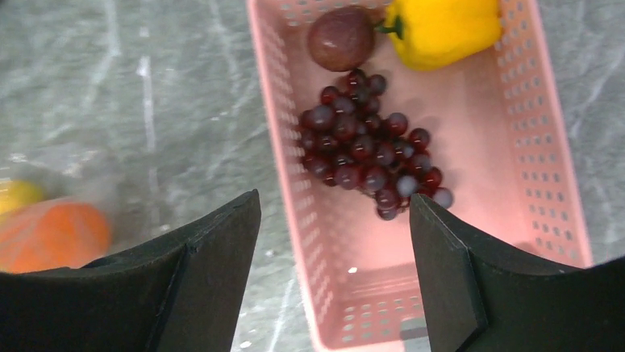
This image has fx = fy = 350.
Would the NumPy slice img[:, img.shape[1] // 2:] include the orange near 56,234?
no
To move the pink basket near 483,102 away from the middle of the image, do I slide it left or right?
right
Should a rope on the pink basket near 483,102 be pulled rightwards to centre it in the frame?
no
